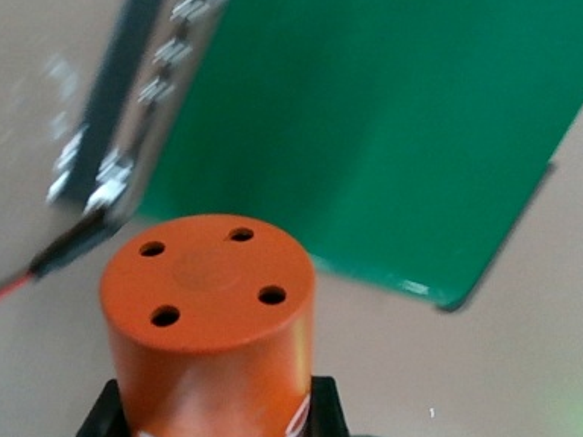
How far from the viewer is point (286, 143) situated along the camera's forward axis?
204 mm

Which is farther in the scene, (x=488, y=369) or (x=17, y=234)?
(x=488, y=369)

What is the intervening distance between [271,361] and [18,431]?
0.815 ft

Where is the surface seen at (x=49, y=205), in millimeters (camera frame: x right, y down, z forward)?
(-108, -6, 255)

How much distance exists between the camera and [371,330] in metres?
0.350

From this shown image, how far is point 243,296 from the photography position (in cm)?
11.6

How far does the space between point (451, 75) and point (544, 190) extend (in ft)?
0.535

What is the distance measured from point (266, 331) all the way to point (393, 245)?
0.449 ft

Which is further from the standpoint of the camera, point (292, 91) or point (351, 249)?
point (351, 249)

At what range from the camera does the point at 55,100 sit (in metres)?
0.236

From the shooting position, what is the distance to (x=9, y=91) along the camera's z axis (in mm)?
229

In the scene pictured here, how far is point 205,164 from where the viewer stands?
0.652 ft

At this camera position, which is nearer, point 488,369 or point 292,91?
point 292,91

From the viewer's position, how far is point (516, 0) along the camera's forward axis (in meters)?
0.206

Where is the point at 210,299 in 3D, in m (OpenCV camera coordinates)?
(-0.016, 0.016, 0.116)

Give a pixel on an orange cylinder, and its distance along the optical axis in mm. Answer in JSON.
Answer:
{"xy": [210, 349], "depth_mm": 106}

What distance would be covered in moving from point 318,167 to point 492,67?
73mm

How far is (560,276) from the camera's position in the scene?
382mm
